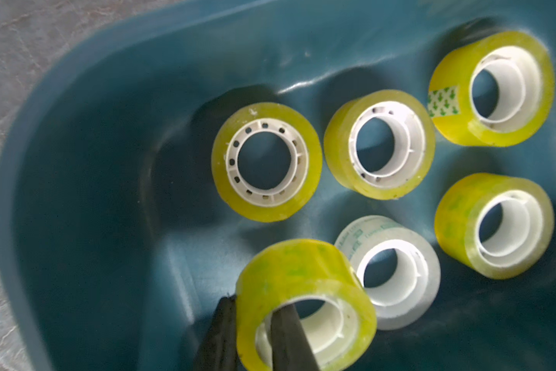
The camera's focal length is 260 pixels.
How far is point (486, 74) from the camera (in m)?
0.13
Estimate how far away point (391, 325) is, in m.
0.13
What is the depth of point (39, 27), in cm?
11.8
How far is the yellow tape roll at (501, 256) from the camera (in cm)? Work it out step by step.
True size ~ 4.7 cm
Edges: (469, 266), (520, 178)
Size in the image = sqrt((520 - 469)**2 + (266 - 178)**2) = 102 px
Distance = focal length * true size / size in the image = 260 * 4.7 / 102 = 12.0 cm
